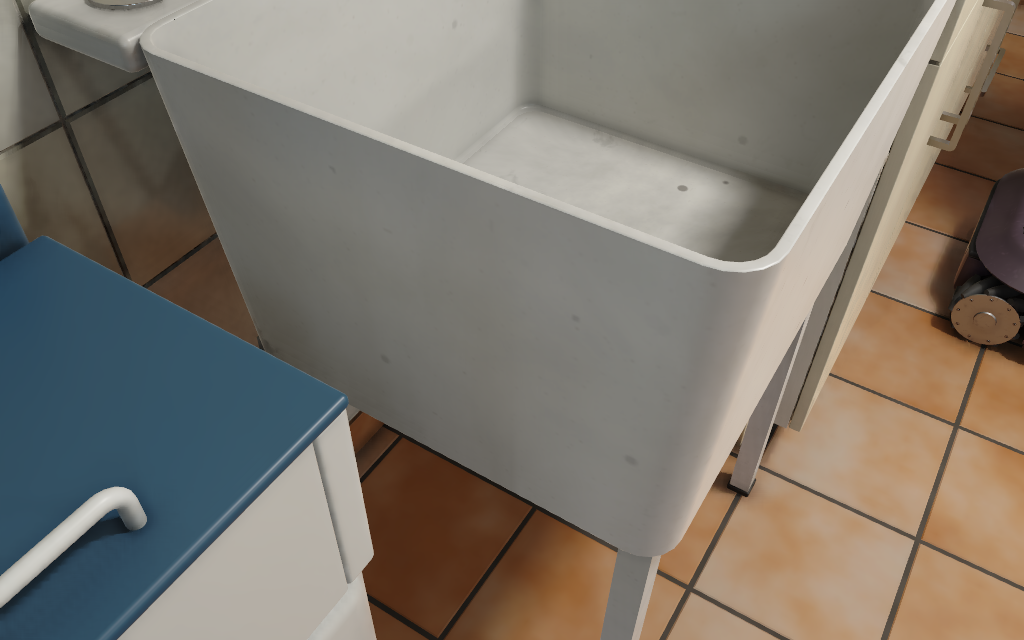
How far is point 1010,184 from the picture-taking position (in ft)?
5.565

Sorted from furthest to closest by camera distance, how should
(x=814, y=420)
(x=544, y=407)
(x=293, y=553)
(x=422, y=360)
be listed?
(x=814, y=420)
(x=422, y=360)
(x=544, y=407)
(x=293, y=553)

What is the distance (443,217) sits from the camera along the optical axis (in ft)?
1.842

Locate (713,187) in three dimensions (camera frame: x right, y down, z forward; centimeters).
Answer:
(23.7, -15.6, 103.6)

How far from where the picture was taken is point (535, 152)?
1084mm

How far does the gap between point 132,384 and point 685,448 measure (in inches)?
13.65

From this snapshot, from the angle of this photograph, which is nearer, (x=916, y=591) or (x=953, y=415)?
(x=916, y=591)

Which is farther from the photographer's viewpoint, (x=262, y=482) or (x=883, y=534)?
(x=883, y=534)

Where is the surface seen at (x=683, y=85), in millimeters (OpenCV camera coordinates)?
(200, -274, 1029)

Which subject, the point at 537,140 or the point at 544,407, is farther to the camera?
the point at 537,140

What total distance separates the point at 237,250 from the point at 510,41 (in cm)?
49.3

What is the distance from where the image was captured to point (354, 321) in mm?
716

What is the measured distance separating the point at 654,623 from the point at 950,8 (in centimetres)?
85.4

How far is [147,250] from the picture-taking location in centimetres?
89.0

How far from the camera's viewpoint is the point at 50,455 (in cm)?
45.1

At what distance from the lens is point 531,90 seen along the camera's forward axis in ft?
3.753

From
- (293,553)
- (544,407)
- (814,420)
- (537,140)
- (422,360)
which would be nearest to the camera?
(293,553)

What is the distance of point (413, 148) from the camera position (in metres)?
0.540

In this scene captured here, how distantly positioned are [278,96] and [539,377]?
0.850ft

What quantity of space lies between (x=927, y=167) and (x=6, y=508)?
1624 mm

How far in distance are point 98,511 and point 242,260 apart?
1.279 ft

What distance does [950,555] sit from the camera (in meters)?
1.313

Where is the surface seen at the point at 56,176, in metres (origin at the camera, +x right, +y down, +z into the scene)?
(-0.398, -0.125, 0.769)
